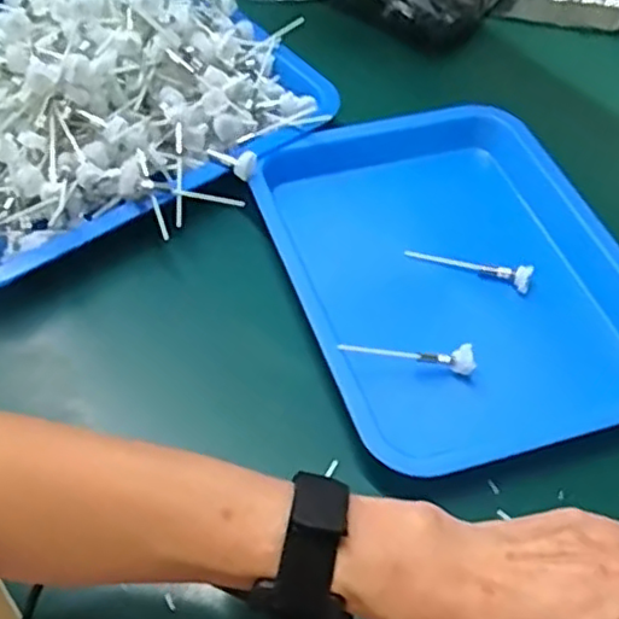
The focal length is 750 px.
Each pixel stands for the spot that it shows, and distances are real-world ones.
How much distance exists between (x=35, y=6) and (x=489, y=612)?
1.636 ft

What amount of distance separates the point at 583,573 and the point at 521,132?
1.351 feet

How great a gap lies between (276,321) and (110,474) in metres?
0.230

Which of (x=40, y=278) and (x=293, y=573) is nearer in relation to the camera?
(x=293, y=573)

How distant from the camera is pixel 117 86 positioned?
0.555 m

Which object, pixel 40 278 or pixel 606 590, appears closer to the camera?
pixel 606 590

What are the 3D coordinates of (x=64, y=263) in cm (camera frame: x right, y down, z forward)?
(-16.6, -3.1, 49.9)

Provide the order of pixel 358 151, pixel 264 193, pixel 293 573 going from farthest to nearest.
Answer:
pixel 358 151, pixel 264 193, pixel 293 573

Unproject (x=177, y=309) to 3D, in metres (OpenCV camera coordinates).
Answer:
(-0.089, 0.000, 0.499)

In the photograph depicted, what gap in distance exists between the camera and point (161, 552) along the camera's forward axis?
0.890ft

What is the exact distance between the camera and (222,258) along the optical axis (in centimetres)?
51.2

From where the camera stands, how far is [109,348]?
505 mm

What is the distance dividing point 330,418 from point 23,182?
0.249 metres

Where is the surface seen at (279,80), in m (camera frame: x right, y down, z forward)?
(-0.026, -0.187, 0.628)

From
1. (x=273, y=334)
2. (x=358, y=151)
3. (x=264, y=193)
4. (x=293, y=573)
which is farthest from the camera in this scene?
(x=358, y=151)

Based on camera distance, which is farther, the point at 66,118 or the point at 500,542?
the point at 66,118

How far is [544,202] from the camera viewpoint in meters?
0.595

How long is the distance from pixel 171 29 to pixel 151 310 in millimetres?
221

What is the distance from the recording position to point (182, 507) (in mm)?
275

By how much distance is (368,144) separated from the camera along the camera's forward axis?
60.0 cm

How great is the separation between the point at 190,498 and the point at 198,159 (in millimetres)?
325

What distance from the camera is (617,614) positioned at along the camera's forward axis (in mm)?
280

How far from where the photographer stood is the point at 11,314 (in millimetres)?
495
